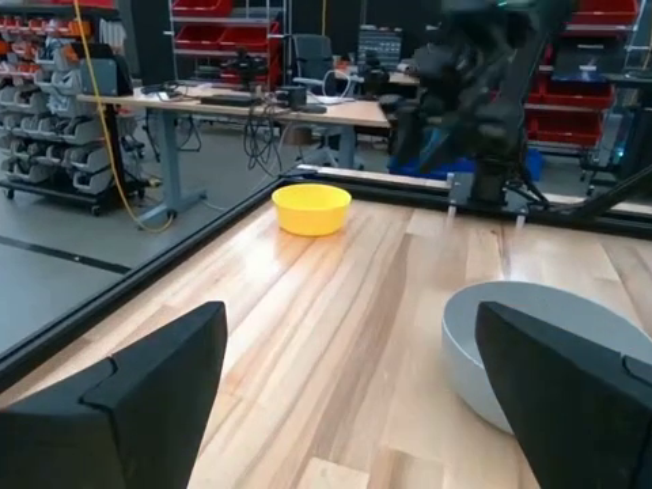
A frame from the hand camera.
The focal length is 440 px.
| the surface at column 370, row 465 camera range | 29 centimetres |
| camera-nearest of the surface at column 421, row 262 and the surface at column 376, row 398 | The surface at column 376, row 398 |
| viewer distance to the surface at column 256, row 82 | 269 centimetres |
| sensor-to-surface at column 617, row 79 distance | 326 centimetres |
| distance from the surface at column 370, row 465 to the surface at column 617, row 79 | 388 centimetres |
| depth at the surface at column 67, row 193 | 266 centimetres |
